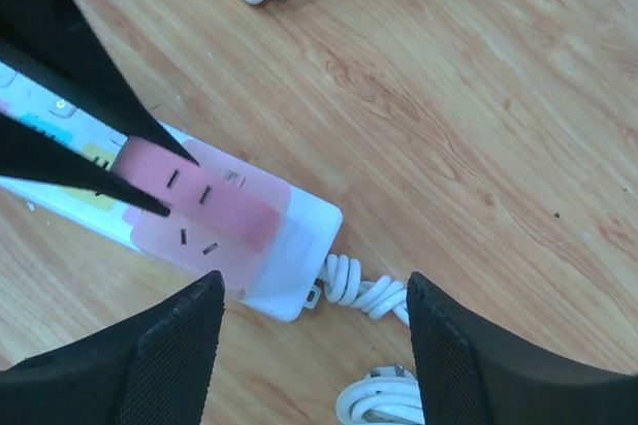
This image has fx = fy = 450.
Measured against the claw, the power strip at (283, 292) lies left.
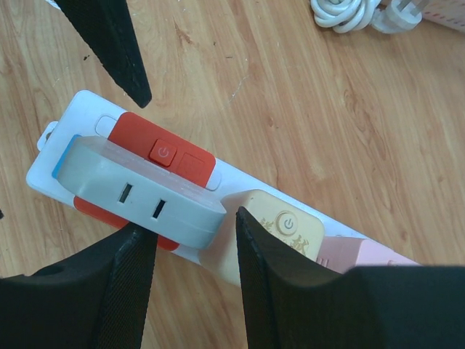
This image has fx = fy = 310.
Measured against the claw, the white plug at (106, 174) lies left.
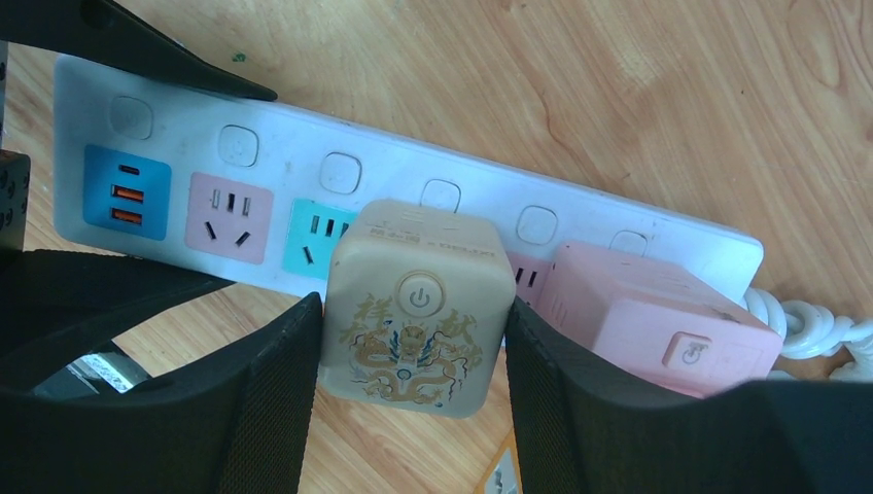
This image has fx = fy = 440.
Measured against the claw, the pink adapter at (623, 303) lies right.
